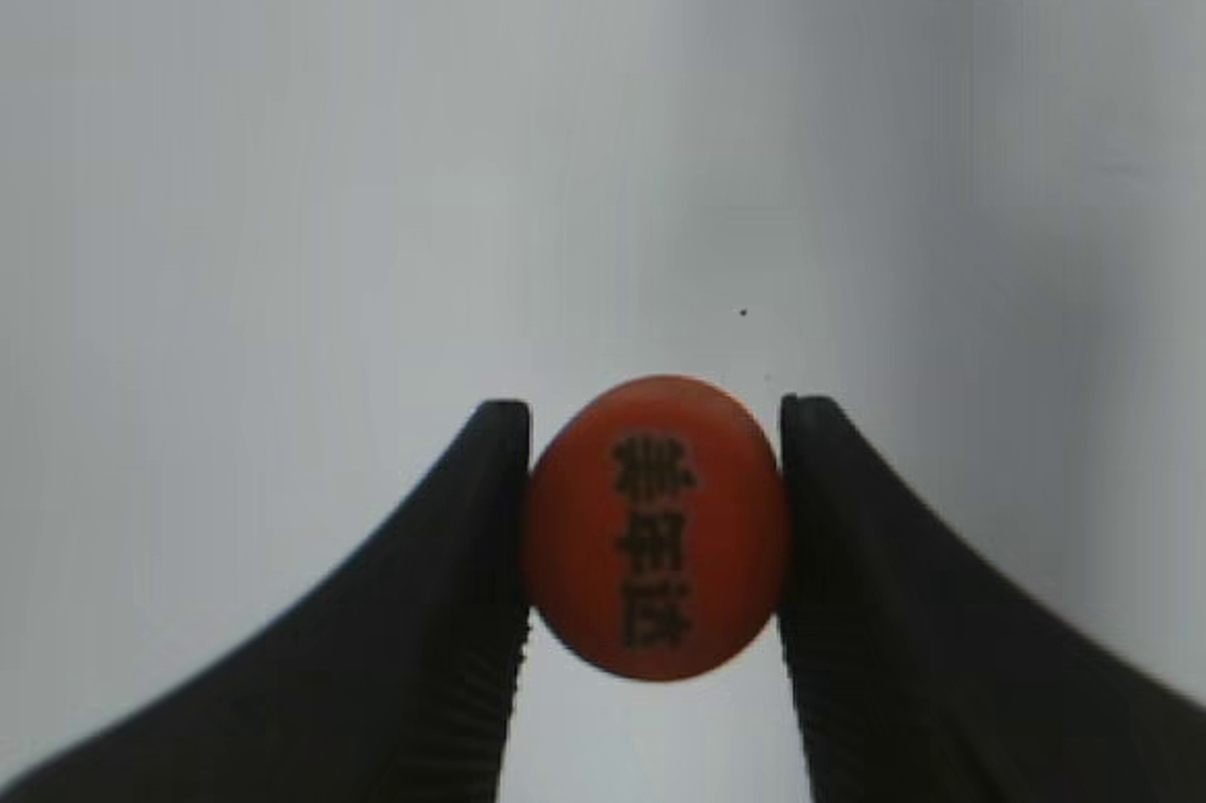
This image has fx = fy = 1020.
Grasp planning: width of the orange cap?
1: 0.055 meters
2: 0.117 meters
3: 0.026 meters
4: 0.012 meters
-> 3: 0.026 meters
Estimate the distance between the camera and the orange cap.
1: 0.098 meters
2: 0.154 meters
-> 1: 0.098 meters
